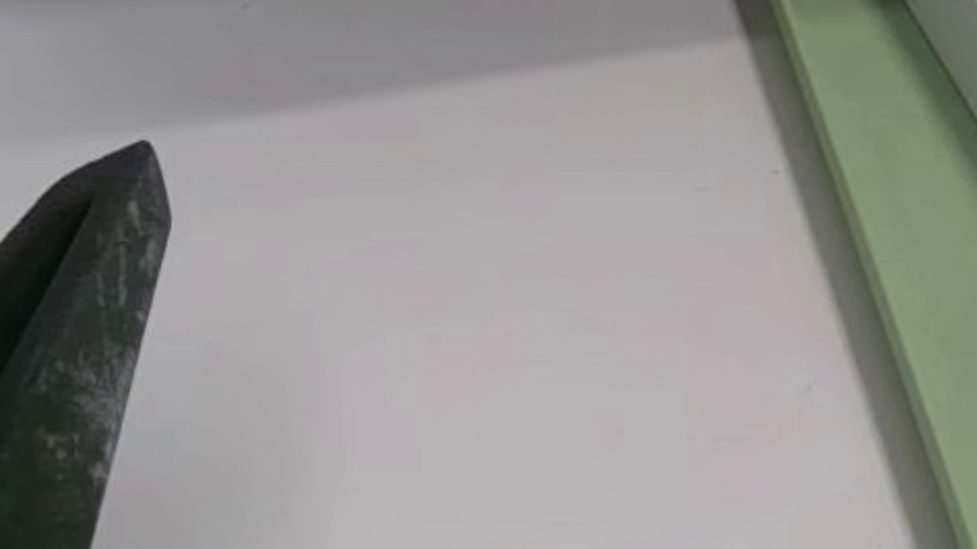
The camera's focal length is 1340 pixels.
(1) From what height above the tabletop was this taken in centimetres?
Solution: about 31.4 centimeters
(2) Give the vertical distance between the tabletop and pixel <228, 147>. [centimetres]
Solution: about 0.0 centimeters
